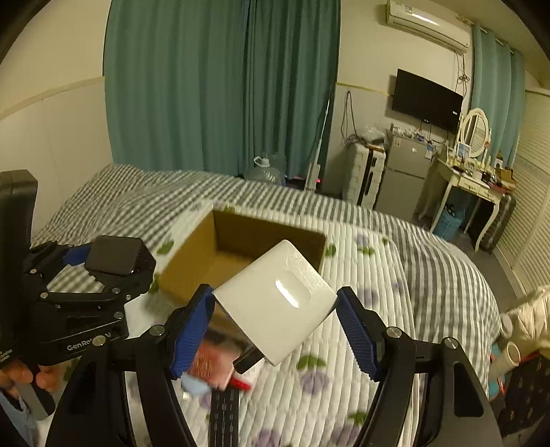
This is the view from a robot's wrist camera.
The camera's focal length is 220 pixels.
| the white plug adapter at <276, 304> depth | 9.8 cm |
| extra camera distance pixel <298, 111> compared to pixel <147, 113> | 100.9 cm |
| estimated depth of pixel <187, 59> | 106.6 cm |
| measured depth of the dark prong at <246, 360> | 10.8 cm |
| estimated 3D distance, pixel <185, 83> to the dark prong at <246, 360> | 159.5 cm |
